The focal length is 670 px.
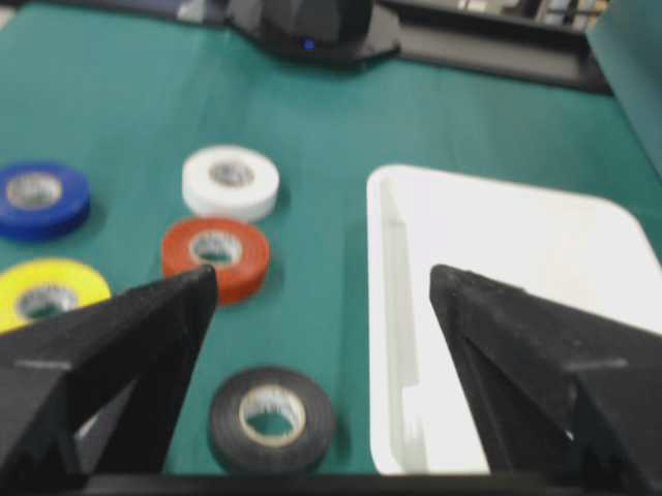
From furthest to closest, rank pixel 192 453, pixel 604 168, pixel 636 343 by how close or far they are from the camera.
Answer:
pixel 604 168
pixel 192 453
pixel 636 343

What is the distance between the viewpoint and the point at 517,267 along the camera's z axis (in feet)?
1.735

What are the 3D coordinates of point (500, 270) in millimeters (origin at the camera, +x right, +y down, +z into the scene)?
(136, 10, 526)

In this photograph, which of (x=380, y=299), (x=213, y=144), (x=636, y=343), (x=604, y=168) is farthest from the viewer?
(x=604, y=168)

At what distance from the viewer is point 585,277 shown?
20.89 inches

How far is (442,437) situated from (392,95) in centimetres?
43.0

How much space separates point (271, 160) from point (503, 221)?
0.674 ft

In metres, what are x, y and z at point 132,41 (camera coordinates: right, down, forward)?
(-0.206, -0.230, 0.714)

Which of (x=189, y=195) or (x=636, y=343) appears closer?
(x=636, y=343)

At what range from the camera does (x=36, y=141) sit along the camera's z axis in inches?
21.76

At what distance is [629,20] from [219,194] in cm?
57.7

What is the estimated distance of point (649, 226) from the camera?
616 millimetres

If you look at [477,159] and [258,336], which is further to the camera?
[477,159]

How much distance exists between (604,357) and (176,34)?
73.4cm

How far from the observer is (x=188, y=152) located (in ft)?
1.898

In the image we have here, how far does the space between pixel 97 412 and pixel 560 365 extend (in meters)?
0.065

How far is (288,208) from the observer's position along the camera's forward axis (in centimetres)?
54.4

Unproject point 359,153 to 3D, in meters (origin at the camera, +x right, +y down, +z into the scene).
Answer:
(0.031, -0.097, 0.624)

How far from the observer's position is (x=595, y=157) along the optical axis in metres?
0.698

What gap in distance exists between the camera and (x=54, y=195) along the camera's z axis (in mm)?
482

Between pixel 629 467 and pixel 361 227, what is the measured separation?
1.530ft

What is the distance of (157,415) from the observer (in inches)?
4.84

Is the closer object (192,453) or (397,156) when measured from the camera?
(192,453)
